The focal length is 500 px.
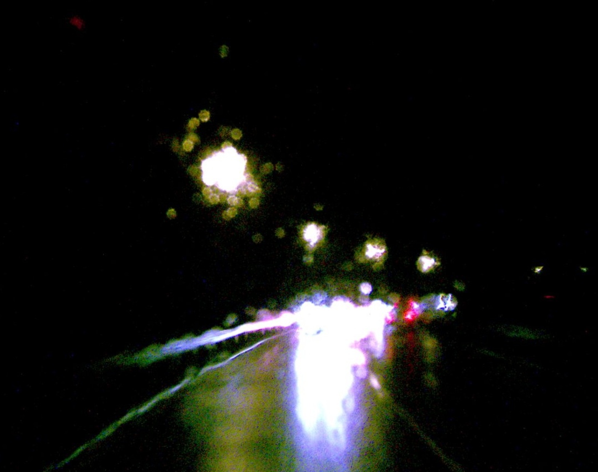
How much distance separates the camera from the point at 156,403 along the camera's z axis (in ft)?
26.6

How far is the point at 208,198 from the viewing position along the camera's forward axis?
1890cm

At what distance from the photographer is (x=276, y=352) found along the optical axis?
56.6ft

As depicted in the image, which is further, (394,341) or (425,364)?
(394,341)

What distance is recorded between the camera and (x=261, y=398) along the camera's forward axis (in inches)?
345

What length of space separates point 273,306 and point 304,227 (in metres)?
14.4

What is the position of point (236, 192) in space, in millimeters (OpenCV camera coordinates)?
(-2539, -1750, 20752)

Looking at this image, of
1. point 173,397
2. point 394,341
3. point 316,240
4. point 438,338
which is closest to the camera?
point 173,397

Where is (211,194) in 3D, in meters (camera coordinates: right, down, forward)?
(-3.28, -1.55, 18.99)

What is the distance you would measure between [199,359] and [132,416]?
8.01 meters

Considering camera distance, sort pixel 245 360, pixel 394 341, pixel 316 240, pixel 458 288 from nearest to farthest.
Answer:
1. pixel 245 360
2. pixel 394 341
3. pixel 316 240
4. pixel 458 288

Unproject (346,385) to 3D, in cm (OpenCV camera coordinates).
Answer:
(99, 306, 1015)

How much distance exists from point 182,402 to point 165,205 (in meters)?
12.3

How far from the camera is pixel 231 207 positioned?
2154 cm

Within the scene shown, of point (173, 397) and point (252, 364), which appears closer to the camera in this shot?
point (173, 397)

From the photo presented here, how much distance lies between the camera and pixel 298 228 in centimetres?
4446

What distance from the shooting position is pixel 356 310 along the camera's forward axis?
45.5 m

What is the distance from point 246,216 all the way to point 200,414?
14.8 meters

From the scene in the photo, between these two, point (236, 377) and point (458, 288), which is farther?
point (458, 288)

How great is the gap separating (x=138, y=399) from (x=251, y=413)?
213 cm

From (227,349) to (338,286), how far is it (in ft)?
155

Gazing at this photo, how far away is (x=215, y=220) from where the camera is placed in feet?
65.2

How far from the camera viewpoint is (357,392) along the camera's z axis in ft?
30.6
